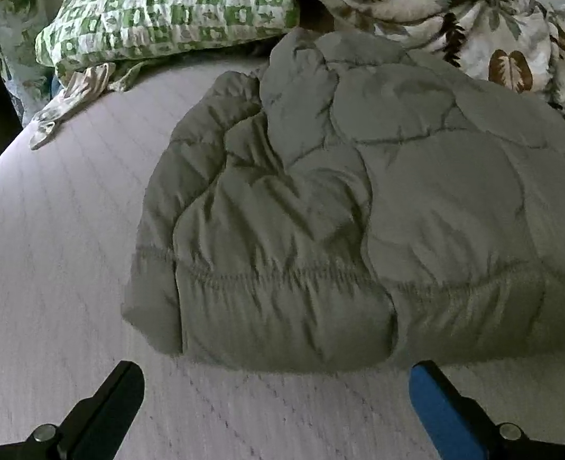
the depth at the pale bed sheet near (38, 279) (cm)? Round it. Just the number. 23
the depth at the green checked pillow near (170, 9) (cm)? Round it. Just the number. 43
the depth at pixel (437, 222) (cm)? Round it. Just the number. 14
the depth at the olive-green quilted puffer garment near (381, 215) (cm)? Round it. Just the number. 16
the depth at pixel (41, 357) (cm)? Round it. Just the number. 18
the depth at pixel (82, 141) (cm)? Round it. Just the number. 40
